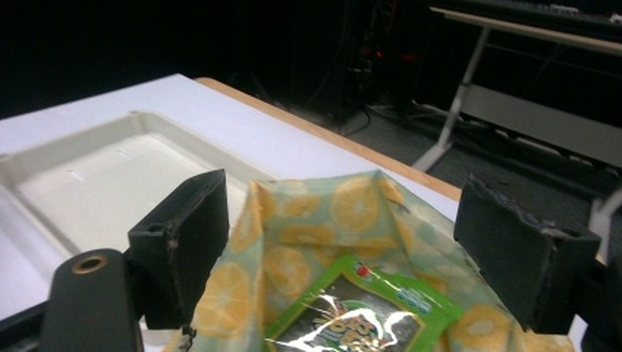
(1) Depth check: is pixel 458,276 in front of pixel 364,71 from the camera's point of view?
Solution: Yes
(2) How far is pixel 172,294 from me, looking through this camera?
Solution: 6 cm
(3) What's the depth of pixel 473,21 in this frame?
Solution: 104 cm
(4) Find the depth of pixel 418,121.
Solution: 207 cm
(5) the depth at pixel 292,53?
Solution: 152 cm
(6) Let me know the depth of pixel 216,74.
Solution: 160 cm
